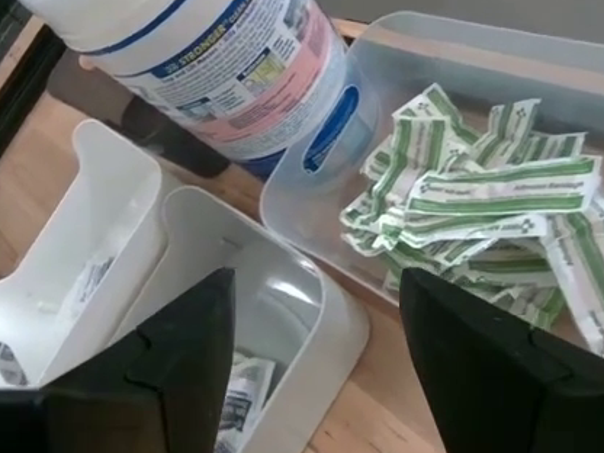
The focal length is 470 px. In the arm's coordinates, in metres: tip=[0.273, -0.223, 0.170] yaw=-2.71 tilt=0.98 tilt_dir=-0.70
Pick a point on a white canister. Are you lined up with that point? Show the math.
White canister: pixel (195, 21)
Going straight down, the gripper lands at: (485, 377)
Gap right in the image ≈ -0.055 m
Gap up in the image ≈ 0.122 m
Image right, in the arm's axes = (cos(yaw), sin(yaw)) = (cos(-2.71), sin(-2.71)) = (-0.908, -0.418)
Image up, in the arm's axes = (-sin(yaw), cos(yaw)) = (0.418, -0.908)
Move = gap right × image right + gap up × image up = -0.055 × (-0.908, -0.418) + 0.122 × (0.418, -0.908) = (0.101, -0.088) m
New position = tip + move = (0.273, -0.223) + (0.101, -0.088) = (0.374, -0.311) m
Distance to move = √(0.101² + (-0.088)²) = 0.134 m
Lined up (within 0.02 m)? 0.134 ≥ 0.02, so no
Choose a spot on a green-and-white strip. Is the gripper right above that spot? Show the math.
Green-and-white strip: pixel (540, 188)
Going straight down, the gripper lands at: (485, 377)
Gap right in the image ≈ 0.048 m
Gap up in the image ≈ 0.067 m
Image right, in the arm's axes = (cos(yaw), sin(yaw)) = (cos(-2.71), sin(-2.71)) = (-0.908, -0.418)
Image up, in the arm's axes = (-sin(yaw), cos(yaw)) = (0.418, -0.908)
Move = gap right × image right + gap up × image up = 0.048 × (-0.908, -0.418) + 0.067 × (0.418, -0.908) = (-0.016, -0.081) m
New position = tip + move = (0.273, -0.223) + (-0.016, -0.081) = (0.257, -0.304) m
Distance to move = √((-0.016)² + (-0.081)²) = 0.083 m
Lined up (within 0.02 m)? 0.083 ≥ 0.02, so no
